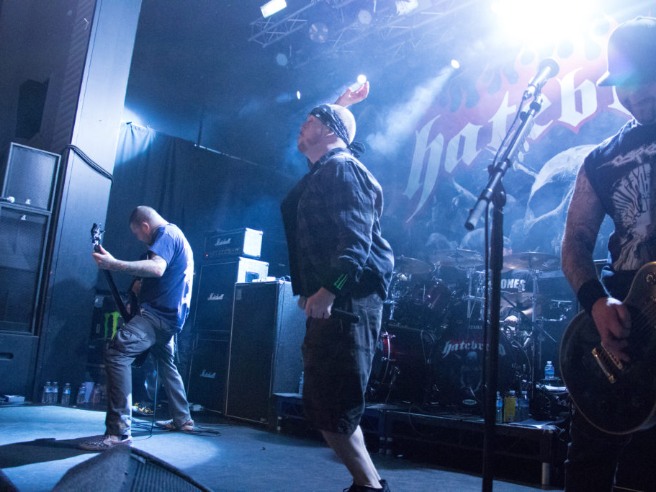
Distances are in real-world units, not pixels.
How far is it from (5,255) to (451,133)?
5824 millimetres

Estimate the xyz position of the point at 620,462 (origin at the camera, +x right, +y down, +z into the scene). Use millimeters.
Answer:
(1480, 1097, 2643)

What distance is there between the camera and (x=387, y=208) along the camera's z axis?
26.9ft

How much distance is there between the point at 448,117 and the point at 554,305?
3.31 metres

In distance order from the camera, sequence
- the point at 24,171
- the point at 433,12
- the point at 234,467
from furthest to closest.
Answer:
the point at 433,12
the point at 24,171
the point at 234,467

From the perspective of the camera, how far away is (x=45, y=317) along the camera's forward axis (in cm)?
615

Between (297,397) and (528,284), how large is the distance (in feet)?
9.89

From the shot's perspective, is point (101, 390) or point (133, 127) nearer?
point (101, 390)

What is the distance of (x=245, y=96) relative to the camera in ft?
30.6

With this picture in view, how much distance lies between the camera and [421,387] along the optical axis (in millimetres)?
5426

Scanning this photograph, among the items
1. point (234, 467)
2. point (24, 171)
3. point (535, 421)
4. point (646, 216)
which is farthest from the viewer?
point (24, 171)

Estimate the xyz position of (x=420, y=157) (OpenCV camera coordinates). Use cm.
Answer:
(139, -133, 788)

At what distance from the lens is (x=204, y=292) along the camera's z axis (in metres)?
6.65

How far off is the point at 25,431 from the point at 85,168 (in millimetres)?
3581

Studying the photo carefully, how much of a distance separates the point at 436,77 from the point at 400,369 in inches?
188

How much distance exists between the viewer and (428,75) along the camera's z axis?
8154 millimetres

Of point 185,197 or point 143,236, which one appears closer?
point 143,236

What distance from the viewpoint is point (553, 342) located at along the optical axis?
5732 mm

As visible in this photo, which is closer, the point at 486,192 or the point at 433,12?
the point at 486,192

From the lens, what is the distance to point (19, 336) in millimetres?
5900

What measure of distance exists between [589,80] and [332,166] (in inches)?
204

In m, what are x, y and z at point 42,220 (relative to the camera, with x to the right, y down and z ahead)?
(-3.33, -0.29, 6.21)

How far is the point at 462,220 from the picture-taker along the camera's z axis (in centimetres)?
723
